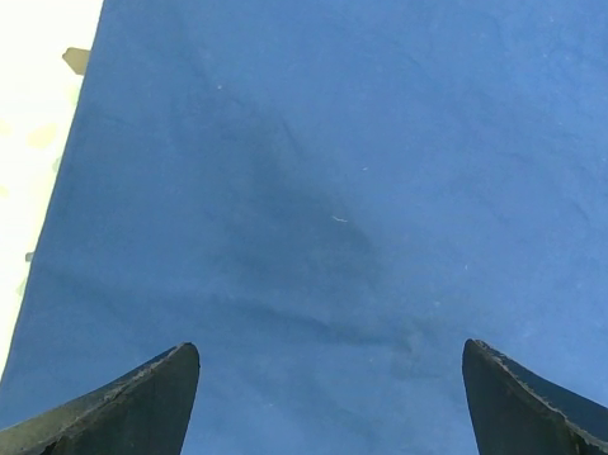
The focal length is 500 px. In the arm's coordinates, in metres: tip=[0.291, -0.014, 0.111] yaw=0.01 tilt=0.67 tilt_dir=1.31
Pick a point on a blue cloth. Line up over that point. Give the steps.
Blue cloth: at (340, 170)
Spot straight below the gripper: (299, 280)
Error right in the picture ≈ 0.021 m
Error up in the picture ≈ 0.053 m
Picture right, in the arm's axes = (cos(yaw), sin(yaw)) = (cos(0.01), sin(0.01)) = (1.000, 0.010)
Picture up, in the arm's axes = (-sin(yaw), cos(yaw)) = (-0.010, 1.000)
Move = error right * picture right + error up * picture up = 0.021 * (1.000, 0.010) + 0.053 * (-0.010, 1.000) = (0.020, 0.053) m
New position = tip + move = (0.291, -0.014) + (0.020, 0.053) = (0.311, 0.039) m
Distance to move = sqrt(0.020^2 + 0.053^2) = 0.057 m
Already lined up (within 0.02 m)? 0.057 >= 0.02, so no
